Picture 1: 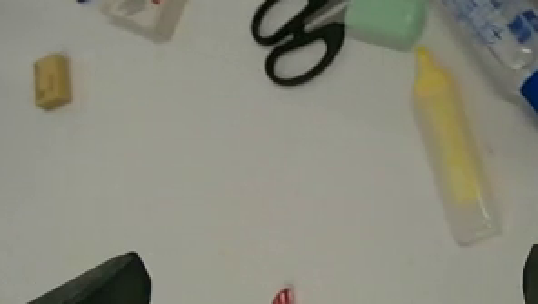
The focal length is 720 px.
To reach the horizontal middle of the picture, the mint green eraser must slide left.
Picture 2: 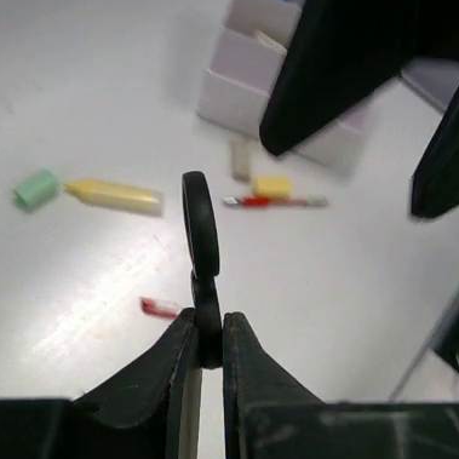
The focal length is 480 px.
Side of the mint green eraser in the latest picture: left.
